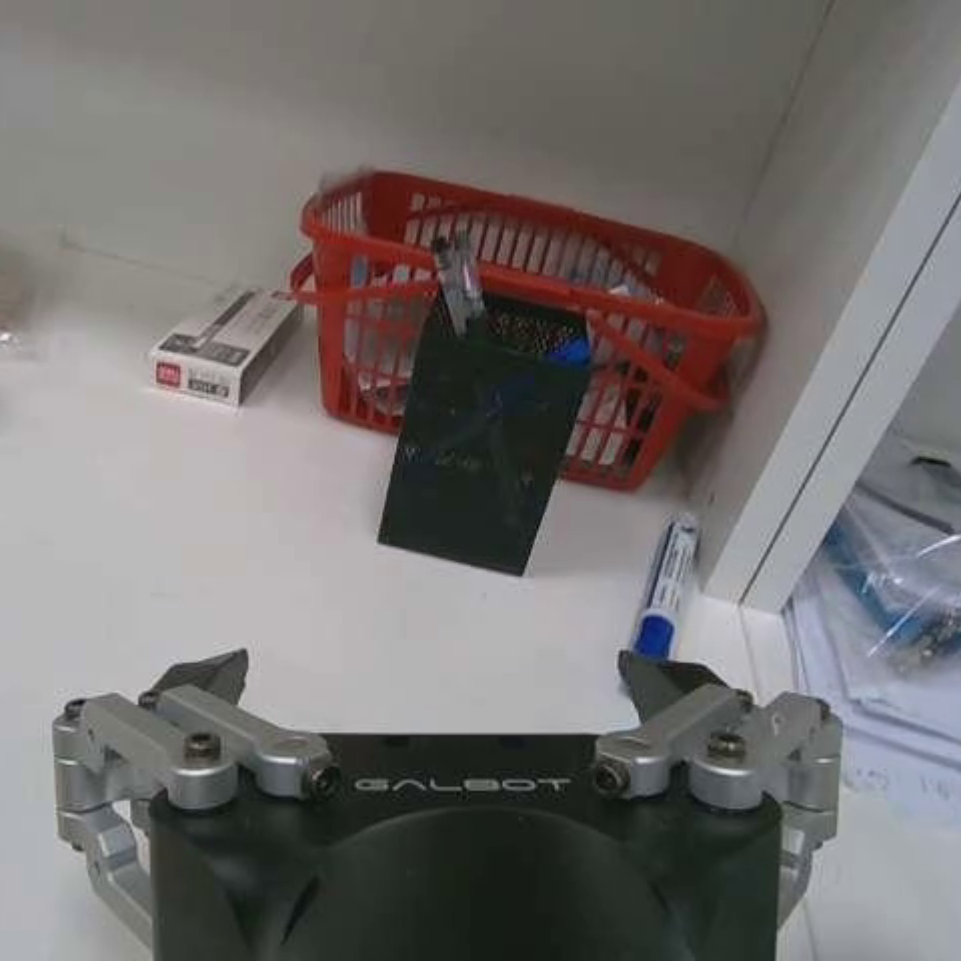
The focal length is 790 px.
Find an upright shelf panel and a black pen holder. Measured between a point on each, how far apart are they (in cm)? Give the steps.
Upright shelf panel: pixel (887, 303), depth ~ 30.0 cm
Black pen holder: pixel (485, 443), depth ~ 33.5 cm
Difference in the image plane ~ 16.1 cm
Depth difference = 33.5 - 30.0 = 3.5 cm
Straight-line distance = sqrt(difference in the image plane**2 + depth difference**2) = sqrt(16.1**2 + 3.5**2) = 16.5 cm
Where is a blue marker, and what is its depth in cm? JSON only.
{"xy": [661, 591], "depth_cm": 37.4}
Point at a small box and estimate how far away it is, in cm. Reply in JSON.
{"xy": [225, 345], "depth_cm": 47.5}
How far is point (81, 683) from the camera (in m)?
0.277
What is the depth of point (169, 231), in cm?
60.8
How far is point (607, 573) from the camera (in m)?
0.386
